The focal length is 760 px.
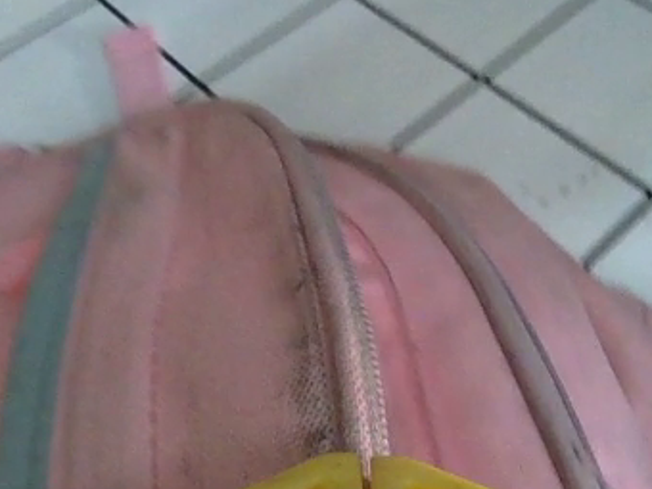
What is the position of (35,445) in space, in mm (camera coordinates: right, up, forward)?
(-64, -44, 170)

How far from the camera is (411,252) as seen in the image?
19.5 centimetres

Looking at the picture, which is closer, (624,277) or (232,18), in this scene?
(624,277)

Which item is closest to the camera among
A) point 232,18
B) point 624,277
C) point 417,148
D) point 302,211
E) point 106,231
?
point 302,211

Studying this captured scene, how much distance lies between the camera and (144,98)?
0.380 meters

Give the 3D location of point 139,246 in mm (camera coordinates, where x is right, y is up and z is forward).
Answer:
(-48, 0, 196)

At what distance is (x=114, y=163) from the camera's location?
226mm

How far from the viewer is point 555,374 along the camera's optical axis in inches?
6.96

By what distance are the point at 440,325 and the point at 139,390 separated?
7.0cm

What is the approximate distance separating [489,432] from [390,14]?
0.941ft

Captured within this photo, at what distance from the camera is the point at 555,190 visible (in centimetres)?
33.0

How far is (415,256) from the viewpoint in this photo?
0.194 metres

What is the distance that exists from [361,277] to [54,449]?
80mm

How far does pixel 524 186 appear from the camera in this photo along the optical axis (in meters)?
0.333

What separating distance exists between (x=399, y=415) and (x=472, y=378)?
0.019 metres

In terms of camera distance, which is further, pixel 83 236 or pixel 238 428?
pixel 83 236

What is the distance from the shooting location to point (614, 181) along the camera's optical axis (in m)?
0.330

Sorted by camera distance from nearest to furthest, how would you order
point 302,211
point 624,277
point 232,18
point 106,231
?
point 302,211 → point 106,231 → point 624,277 → point 232,18

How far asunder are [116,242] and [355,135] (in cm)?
17.9

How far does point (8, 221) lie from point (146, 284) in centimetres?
7.6

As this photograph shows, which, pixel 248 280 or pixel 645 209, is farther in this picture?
pixel 645 209

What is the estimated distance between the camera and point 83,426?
6.60 inches

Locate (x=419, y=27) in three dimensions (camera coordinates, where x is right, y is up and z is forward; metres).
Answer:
(0.049, 0.113, 0.392)
